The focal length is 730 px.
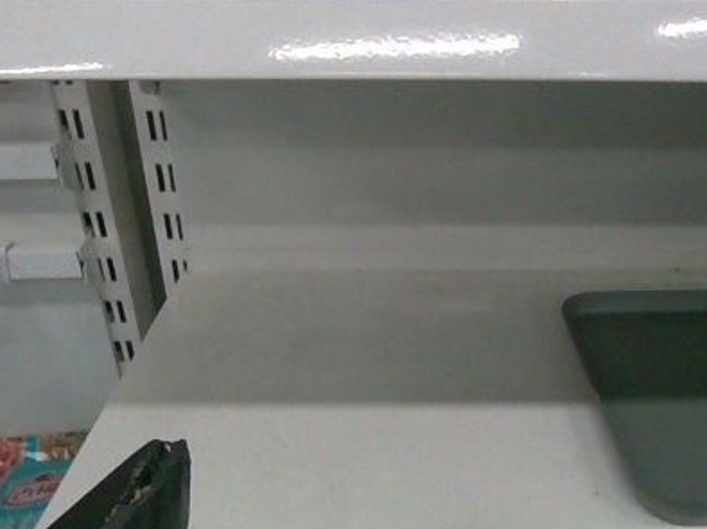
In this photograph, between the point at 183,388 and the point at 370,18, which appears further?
the point at 183,388

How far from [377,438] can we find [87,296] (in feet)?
1.22

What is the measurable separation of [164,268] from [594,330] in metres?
0.40

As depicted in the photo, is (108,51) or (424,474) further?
(424,474)

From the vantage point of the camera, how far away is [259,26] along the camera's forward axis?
0.26 m

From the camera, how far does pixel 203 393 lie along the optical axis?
0.54 metres

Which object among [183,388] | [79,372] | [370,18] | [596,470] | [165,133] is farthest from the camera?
[79,372]

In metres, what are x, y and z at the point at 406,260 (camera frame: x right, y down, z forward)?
(0.050, -0.003, 0.684)

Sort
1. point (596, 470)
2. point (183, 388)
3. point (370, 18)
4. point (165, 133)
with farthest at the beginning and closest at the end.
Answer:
point (165, 133) > point (183, 388) > point (596, 470) > point (370, 18)

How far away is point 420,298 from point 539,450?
21.3 cm

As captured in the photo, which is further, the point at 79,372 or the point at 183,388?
the point at 79,372

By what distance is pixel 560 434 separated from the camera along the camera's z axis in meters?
0.47

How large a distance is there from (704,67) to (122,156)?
540 millimetres

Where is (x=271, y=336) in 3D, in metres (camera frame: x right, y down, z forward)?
(-0.066, 0.059, 0.600)

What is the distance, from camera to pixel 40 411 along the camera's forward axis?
780mm

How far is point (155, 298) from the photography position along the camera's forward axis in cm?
73.9

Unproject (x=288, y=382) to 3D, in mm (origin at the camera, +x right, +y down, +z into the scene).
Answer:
(-48, 89, 544)

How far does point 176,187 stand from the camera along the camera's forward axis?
666 millimetres

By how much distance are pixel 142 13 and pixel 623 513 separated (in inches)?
14.09

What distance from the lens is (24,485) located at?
0.73 meters

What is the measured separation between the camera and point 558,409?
1.622 ft

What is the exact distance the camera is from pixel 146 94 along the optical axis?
24.74 inches

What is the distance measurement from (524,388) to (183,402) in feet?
0.81
